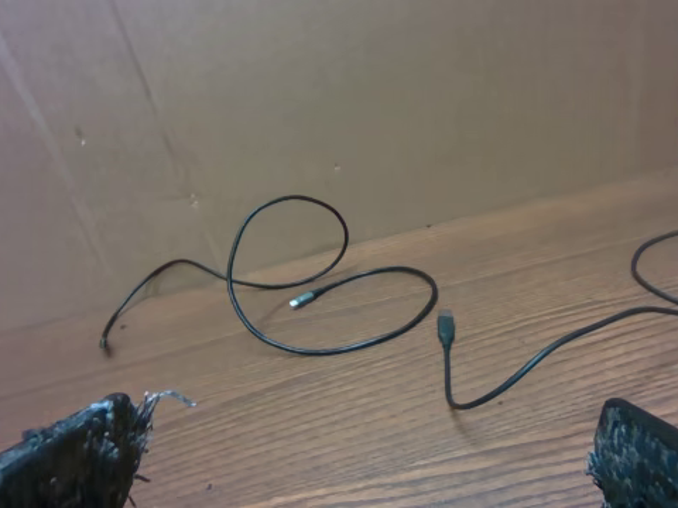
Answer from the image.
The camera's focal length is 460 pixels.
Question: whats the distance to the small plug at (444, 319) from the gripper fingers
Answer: 33.9 centimeters

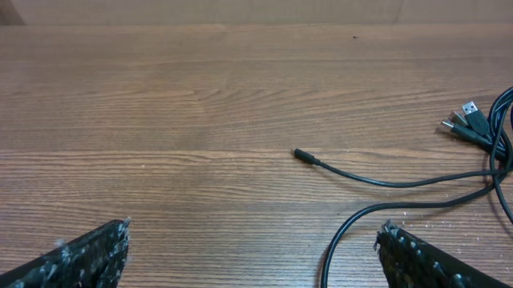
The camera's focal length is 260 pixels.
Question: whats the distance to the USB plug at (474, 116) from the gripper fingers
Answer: 33.7 centimeters

